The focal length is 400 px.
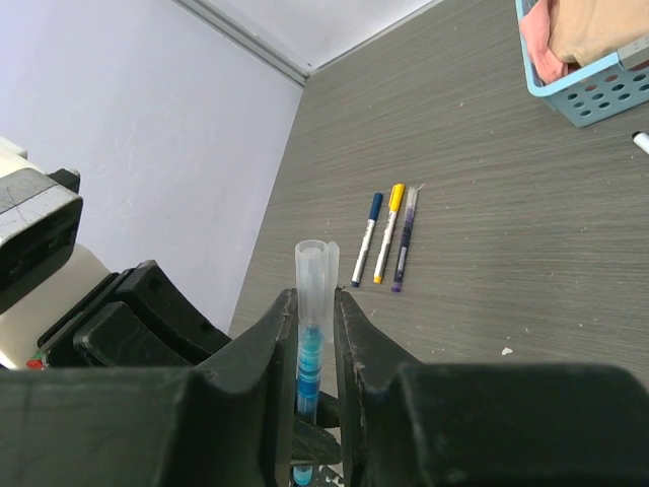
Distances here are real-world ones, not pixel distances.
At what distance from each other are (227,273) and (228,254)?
4.3cm

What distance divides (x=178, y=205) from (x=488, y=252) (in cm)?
62.1

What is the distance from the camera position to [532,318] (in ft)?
1.185

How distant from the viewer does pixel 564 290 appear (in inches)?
13.69

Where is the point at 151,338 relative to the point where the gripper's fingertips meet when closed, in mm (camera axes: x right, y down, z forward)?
(-69, 20, 18)

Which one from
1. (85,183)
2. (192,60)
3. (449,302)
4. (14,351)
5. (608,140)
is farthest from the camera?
(192,60)

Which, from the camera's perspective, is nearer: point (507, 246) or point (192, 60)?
point (507, 246)

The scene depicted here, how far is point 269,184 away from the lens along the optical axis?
0.934m

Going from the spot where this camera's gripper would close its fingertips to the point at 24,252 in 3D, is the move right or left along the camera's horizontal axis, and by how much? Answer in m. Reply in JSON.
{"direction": "left", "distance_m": 0.103}

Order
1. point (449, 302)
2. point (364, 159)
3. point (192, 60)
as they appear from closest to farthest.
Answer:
point (449, 302) < point (364, 159) < point (192, 60)

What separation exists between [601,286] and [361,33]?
2.185 feet

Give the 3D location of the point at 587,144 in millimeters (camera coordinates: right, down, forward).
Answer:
(253, -98, 372)

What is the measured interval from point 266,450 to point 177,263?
2.650 ft

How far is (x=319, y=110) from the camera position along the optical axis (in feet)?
2.729

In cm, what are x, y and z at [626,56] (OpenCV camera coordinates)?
(22.5, -14.1, 28.9)

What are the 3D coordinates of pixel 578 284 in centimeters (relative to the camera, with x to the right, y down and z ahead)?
(22.4, 3.1, 34.0)

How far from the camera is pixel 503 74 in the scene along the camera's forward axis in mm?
479

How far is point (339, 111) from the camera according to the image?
76.7 centimetres

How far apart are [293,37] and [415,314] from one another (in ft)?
2.239

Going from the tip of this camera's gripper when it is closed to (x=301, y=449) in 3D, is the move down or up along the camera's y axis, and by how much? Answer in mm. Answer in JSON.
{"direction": "down", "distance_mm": 71}

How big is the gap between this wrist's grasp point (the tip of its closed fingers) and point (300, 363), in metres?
0.031

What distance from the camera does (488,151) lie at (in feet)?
1.511

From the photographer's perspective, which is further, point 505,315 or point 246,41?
point 246,41

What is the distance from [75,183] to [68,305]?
0.053 meters

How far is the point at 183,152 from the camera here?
0.822 meters

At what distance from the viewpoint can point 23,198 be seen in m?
0.141

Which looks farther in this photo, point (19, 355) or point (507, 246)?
point (507, 246)
